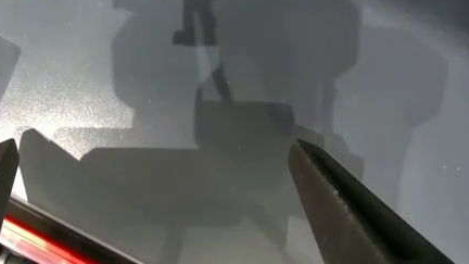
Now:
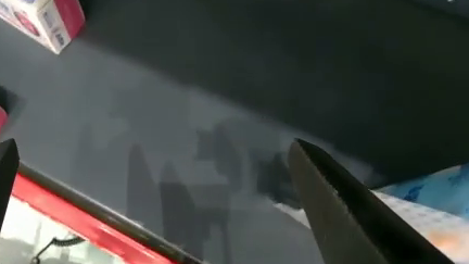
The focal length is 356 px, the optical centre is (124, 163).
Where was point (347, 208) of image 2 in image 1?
on the gripper
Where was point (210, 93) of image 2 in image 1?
[420, 18]
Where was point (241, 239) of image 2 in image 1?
out of view
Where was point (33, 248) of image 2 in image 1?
hidden
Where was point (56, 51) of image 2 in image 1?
out of view
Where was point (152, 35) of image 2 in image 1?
out of view
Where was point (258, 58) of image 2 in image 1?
out of view
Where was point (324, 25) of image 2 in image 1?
out of view
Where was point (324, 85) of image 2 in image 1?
out of view
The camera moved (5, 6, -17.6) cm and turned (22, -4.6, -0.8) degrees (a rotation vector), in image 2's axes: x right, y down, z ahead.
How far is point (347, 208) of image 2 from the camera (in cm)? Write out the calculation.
Same point in image 1: it moves with the camera, so can't triangulate
Depth ≈ 8.9 cm
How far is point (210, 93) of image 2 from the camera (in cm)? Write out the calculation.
Same point in image 1: (420, 18)
Lens distortion: small
Corrected for the turn = (420, 18) rotated by (-22, 4.6, 0.8) degrees = (447, 162)
Disparity in x = 447 - 210 = 237 px
Pixels from centre = 447 - 124 = 323 px
Depth = (focal length · move right - pixels from centre · move ahead) / disparity = (356 · 5 - 323 · (-17.6)) / 237 = (1780 - (-5684.8)) / 237 = 7464.8 / 237 = 31.5 cm
